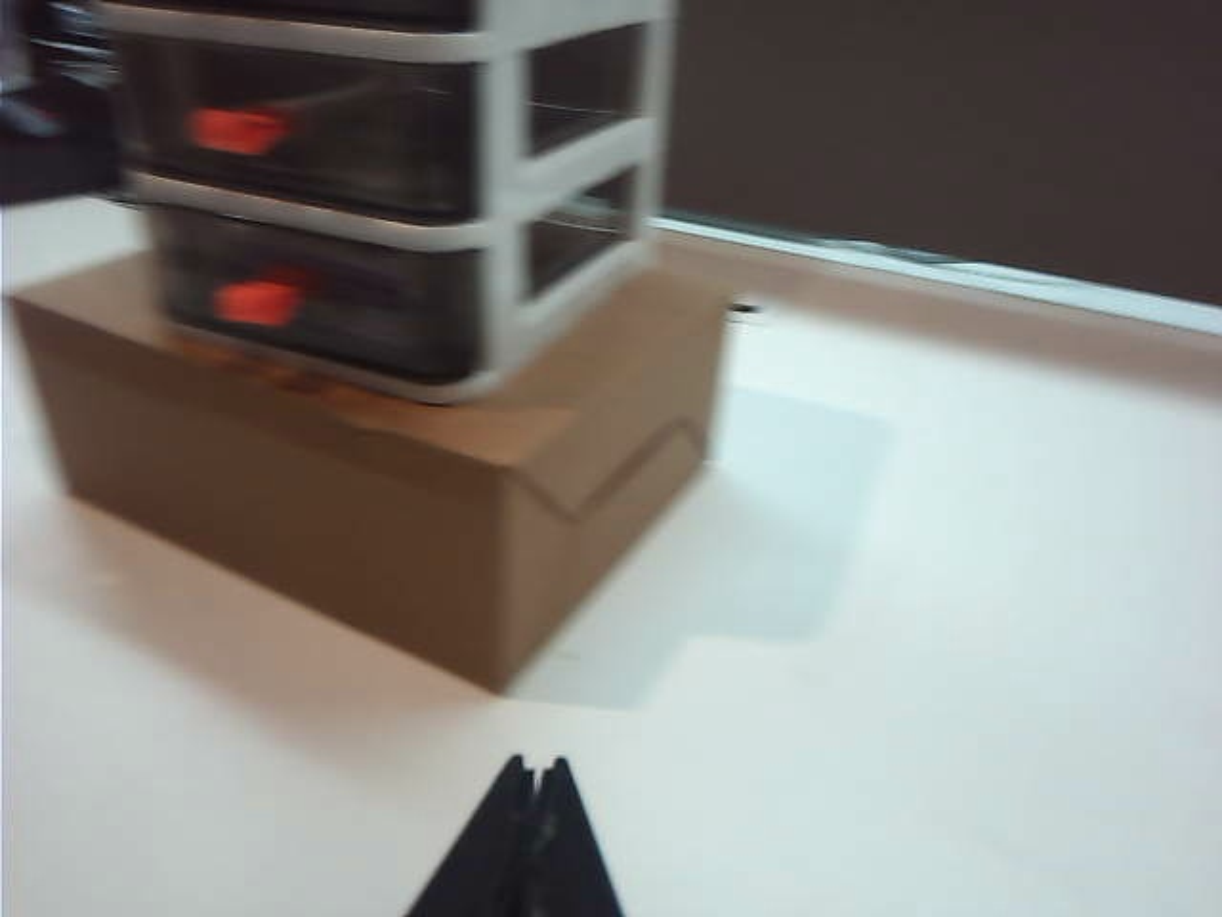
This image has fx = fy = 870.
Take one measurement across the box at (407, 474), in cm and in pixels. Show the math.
Actual size ≈ 26.7 cm
Opposite edges: (60, 464), (684, 482)
Size in pixels = √((684 − 60)² + (482 − 464)²) = 624 px
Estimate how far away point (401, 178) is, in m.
0.243
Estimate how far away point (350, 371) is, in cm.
27.7
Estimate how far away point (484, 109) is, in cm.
23.2
